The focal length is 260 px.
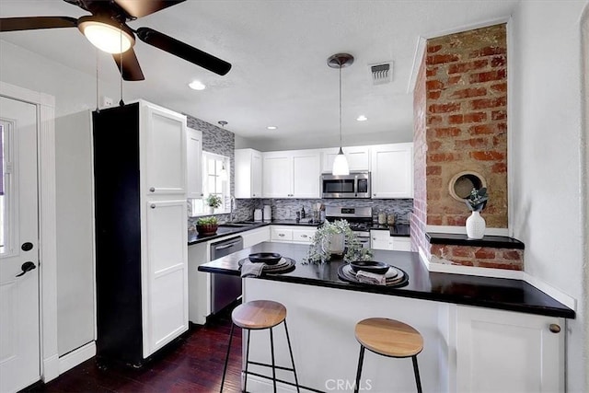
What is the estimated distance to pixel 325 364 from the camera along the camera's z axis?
1.66 metres

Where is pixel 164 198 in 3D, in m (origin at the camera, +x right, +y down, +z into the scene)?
(-1.13, 0.02, 2.23)

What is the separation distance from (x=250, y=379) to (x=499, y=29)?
2.85 m

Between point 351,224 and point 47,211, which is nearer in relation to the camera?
point 47,211

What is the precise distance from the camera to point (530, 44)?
1.34 m

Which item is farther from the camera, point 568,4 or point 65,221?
point 65,221

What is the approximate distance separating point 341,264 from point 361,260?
134 mm

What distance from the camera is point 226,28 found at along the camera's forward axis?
162cm

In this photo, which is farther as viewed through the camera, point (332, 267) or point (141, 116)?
point (141, 116)

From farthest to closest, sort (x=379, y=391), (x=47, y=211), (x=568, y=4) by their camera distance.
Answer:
(x=47, y=211), (x=379, y=391), (x=568, y=4)

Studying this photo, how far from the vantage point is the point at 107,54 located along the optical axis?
1.95m

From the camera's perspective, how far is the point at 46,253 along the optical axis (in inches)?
77.6

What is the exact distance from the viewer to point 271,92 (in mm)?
2654

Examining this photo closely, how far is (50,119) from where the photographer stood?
78.8 inches

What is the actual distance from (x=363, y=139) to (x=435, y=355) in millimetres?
3702

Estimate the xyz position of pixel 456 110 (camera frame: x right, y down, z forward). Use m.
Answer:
(1.06, -0.56, 1.68)

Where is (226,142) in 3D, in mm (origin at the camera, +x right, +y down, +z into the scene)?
(-1128, -905, 4285)

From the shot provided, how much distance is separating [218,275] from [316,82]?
7.55 feet

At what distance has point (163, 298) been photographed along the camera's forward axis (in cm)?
222

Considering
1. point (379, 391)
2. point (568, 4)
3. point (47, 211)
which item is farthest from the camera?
point (47, 211)

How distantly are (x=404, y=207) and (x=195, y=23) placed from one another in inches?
151

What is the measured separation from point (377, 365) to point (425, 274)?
62cm

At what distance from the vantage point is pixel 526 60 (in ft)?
4.54
